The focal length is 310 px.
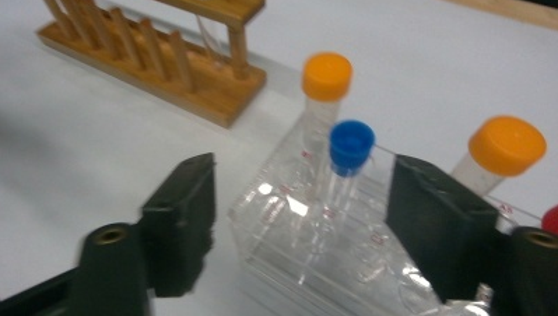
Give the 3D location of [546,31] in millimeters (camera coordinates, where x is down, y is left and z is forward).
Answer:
(-146, -308, 357)

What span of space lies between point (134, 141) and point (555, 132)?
1.195 feet

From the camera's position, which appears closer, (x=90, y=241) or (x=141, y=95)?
(x=90, y=241)

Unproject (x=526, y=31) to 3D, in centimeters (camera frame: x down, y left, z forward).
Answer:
(-14.6, -28.6, 35.6)

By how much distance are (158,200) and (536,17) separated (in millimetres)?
536

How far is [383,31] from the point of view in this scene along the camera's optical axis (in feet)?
1.149

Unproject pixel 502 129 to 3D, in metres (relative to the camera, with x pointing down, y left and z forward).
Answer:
(-0.010, -0.081, 0.111)

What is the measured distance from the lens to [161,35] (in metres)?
0.309

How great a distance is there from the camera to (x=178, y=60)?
0.236 meters

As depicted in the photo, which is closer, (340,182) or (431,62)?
(340,182)

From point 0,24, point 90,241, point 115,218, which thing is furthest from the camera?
point 0,24

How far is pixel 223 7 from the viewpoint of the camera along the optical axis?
215 millimetres

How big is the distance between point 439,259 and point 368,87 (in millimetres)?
247

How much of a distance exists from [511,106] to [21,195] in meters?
0.421

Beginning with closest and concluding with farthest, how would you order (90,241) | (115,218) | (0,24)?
(90,241), (115,218), (0,24)

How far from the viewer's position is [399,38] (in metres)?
0.343

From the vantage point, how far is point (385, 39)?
1.119 ft

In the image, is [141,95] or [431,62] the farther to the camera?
[431,62]

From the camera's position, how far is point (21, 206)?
0.708 feet

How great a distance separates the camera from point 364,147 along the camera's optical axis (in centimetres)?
11.0

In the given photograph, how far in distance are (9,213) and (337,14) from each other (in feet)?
1.225

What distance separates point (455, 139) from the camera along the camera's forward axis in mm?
263

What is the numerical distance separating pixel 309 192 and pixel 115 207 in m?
0.150
